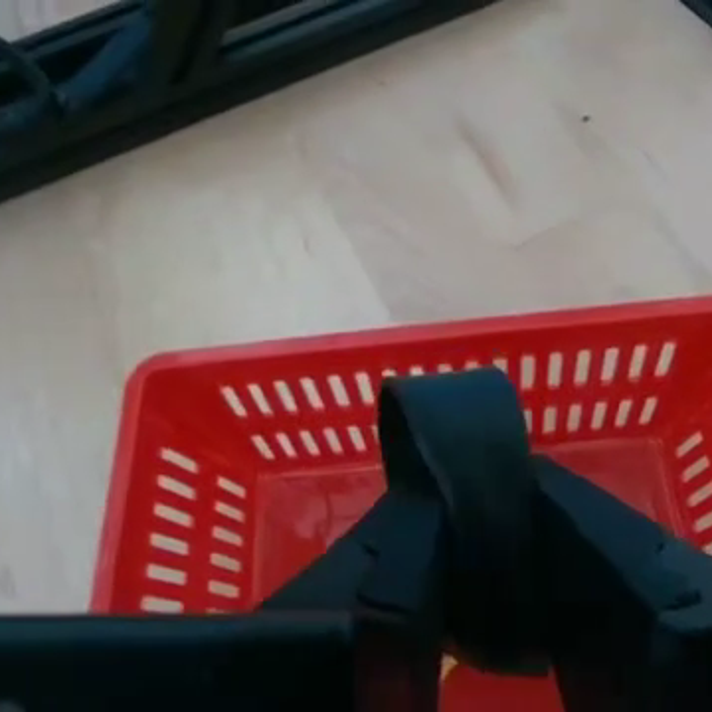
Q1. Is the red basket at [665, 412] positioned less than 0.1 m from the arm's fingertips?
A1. yes

